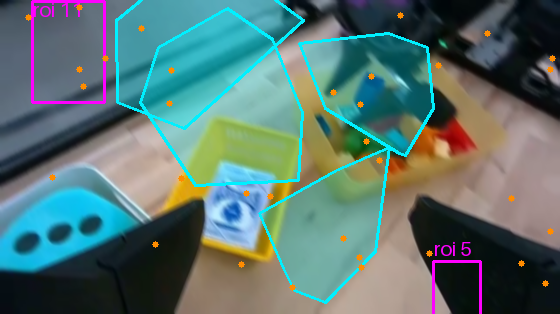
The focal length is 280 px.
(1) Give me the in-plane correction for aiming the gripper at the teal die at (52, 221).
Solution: Left 19.5 centimeters, down 6.9 centimeters
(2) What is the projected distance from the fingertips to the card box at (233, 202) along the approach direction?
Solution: 17.2 centimeters
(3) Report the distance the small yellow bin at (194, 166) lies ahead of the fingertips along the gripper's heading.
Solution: 19.4 centimeters
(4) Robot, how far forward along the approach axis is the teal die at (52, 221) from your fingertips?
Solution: 9.7 centimeters
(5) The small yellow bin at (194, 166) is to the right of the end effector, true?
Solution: Nope
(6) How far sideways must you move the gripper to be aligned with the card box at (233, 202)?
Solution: Left 6.3 centimeters
